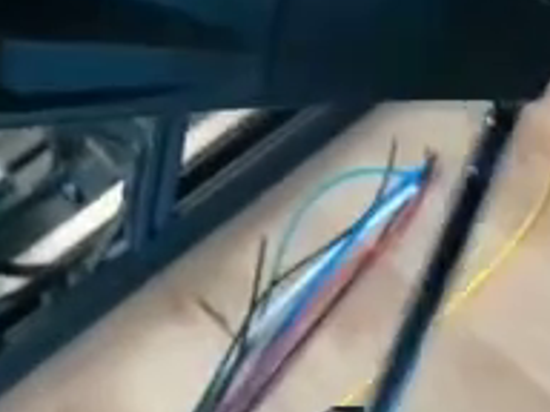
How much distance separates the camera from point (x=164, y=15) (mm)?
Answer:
It's 122 millimetres away.
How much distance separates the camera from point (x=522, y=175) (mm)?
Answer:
It's 436 millimetres away.
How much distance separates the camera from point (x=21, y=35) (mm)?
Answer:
It's 125 millimetres away.
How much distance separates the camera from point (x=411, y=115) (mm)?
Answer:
It's 554 millimetres away.
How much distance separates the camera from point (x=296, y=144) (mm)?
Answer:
It's 584 millimetres away.
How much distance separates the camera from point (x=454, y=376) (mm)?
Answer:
It's 353 millimetres away.
